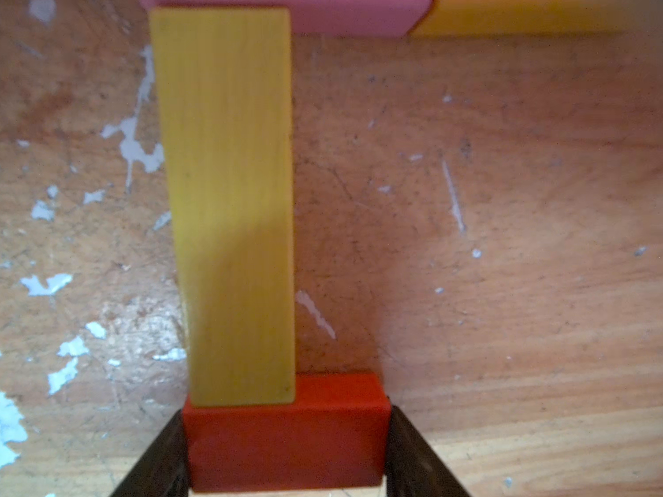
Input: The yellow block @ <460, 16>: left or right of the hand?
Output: To reach the yellow block @ <460, 16>, the hand has to go right.
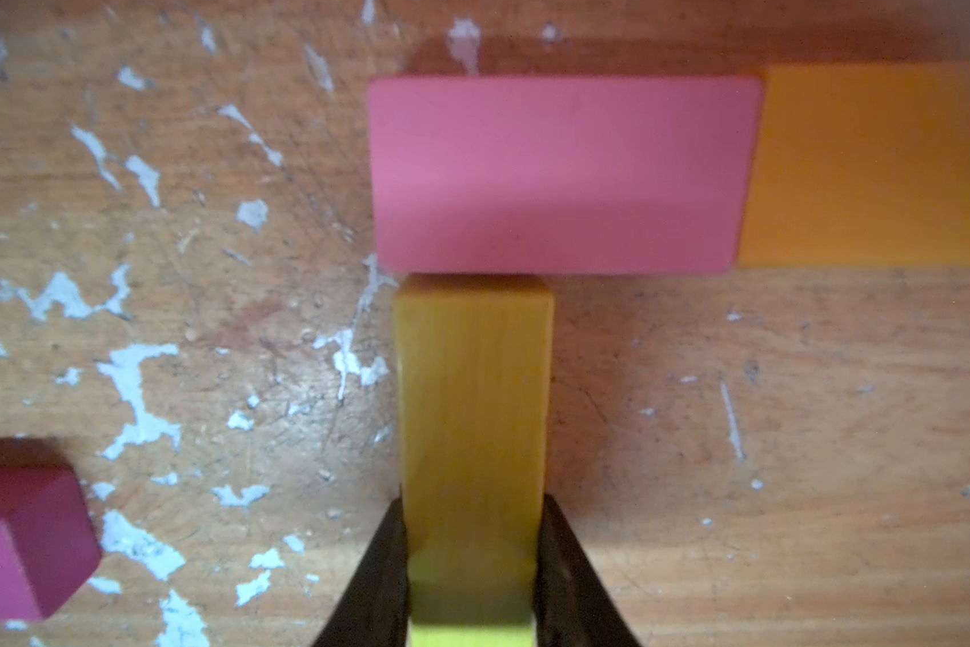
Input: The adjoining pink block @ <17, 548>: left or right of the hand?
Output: To reach the adjoining pink block @ <17, 548>, the hand has to go left.
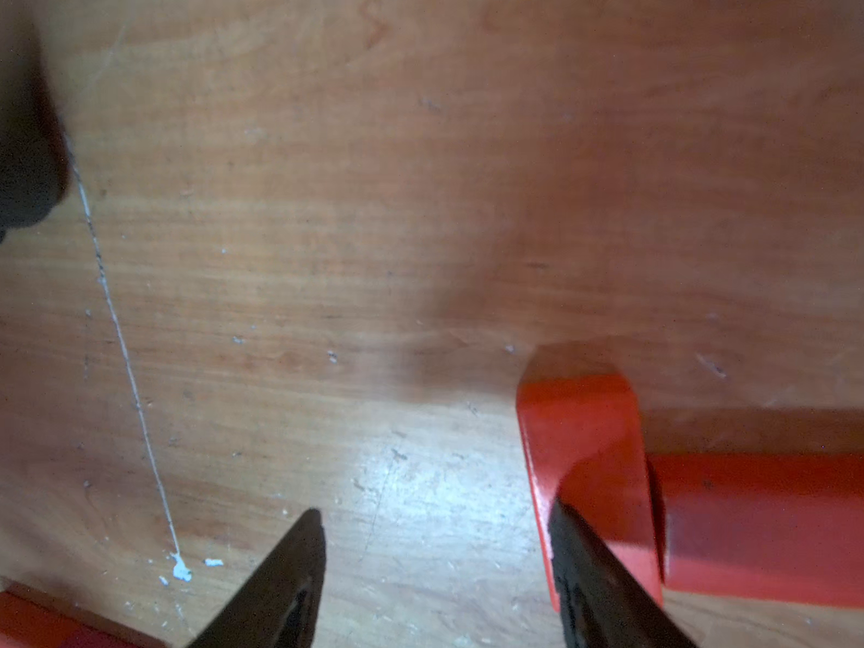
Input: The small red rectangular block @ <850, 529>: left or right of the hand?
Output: To reach the small red rectangular block @ <850, 529>, the hand has to go right.
